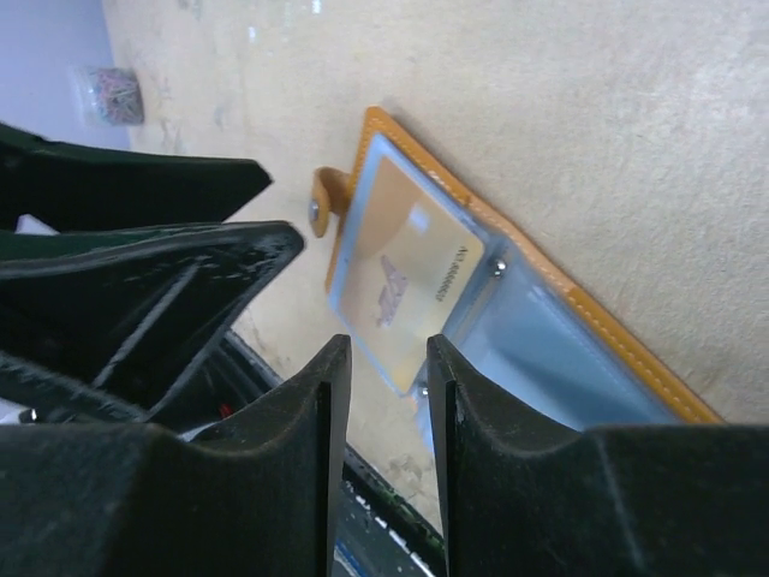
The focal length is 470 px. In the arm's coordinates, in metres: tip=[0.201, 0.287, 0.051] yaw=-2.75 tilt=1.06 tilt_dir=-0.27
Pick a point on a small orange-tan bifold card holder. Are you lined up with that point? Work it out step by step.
Small orange-tan bifold card holder: at (428, 261)
Where the gripper would land if lowered vertically: (454, 324)
Error right in the image ≈ -0.011 m
Error up in the image ≈ 0.021 m
Image right, in the arm's axes = (cos(yaw), sin(yaw)) = (cos(-2.75), sin(-2.75)) = (-0.924, -0.382)
Image up, in the arm's axes = (-sin(yaw), cos(yaw)) = (0.382, -0.924)
Move = error right × image right + error up × image up = -0.011 × (-0.924, -0.382) + 0.021 × (0.382, -0.924) = (0.018, -0.015) m
Goal = tip + move = (0.201, 0.287) + (0.018, -0.015) = (0.219, 0.272) m
Length of the move = √(0.018² + (-0.015)²) = 0.023 m
Lined up (within 0.02 m)? 0.023 ≥ 0.02, so no
